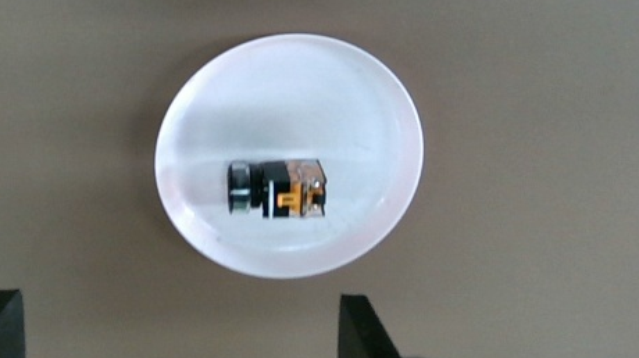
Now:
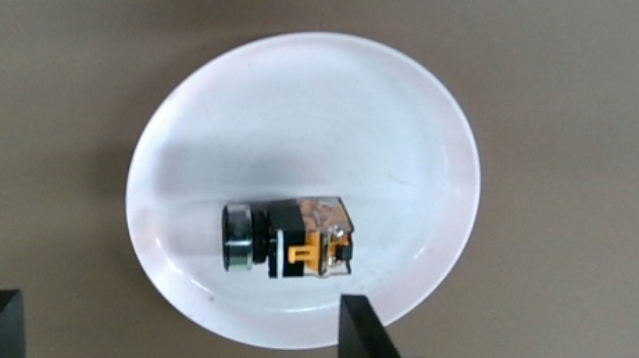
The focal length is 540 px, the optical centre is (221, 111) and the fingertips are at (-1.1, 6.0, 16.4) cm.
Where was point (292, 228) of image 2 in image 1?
[280, 179]
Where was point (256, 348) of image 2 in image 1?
[254, 278]
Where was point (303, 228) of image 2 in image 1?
[288, 180]
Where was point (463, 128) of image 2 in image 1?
[411, 108]
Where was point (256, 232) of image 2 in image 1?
[253, 183]
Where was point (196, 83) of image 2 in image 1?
[207, 72]
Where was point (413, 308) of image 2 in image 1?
[372, 247]
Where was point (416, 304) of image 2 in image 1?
[374, 244]
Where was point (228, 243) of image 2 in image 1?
[232, 192]
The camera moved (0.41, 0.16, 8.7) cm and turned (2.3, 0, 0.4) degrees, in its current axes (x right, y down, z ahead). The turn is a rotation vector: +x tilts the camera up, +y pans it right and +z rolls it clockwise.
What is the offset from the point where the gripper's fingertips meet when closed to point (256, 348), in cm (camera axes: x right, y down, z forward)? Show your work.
Same point in image 1: (254, 278)
Lens distortion: small
Corrected for the turn = (254, 278) rotated by (-2.3, 0, -0.4) degrees = (256, 302)
Disparity in y = 302 - 348 = -46 px
Pixels from centre = 302 - 111 = 191 px
Depth = (focal length * move down - pixels from centre * move ahead) / disparity = (540 * 0.16 - 191 * 8.7) / (-46) = (86.4 - 1661.7) / (-46) = -1575.3 / (-46) = 34.2 cm
Right of the camera = (x - centre x) * depth / focal length = (256 - 221) * 34.2 / 540 = 2.2 cm
Down from the camera = (y - centre y) * depth / focal length = (348 - 111) * 34.2 / 540 = 15.0 cm
Offset = (right, down, depth) - fingertips = (2.2, 15.0, 34.2) - (-1.1, 6.0, 16.4) = (3.3, 9.0, 17.8) cm
Between the fingers? no
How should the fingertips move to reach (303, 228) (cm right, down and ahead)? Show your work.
Same point in image 1: (288, 180)
Lens distortion: small
Corrected for the turn = (288, 180) rotated by (-2.3, 0, -0.4) degrees = (289, 202)
Disparity in y = 202 - 228 = -26 px
Pixels from centre = 202 - 111 = 91 px
Depth = (focal length * move down - pixels from centre * move ahead) / disparity = (540 * 0.16 - 91 * 8.7) / (-26) = (86.4 - 791.7) / (-26) = -705.3 / (-26) = 27.1 cm
Right of the camera = (x - centre x) * depth / focal length = (303 - 221) * 27.1 / 540 = 4.1 cm
Down from the camera = (y - centre y) * depth / focal length = (228 - 111) * 27.1 / 540 = 5.9 cm
Offset = (right, down, depth) - fingertips = (4.1, 5.9, 27.1) - (-1.1, 6.0, 16.4) = (5.2, -0.1, 10.7) cm
Between the fingers? no
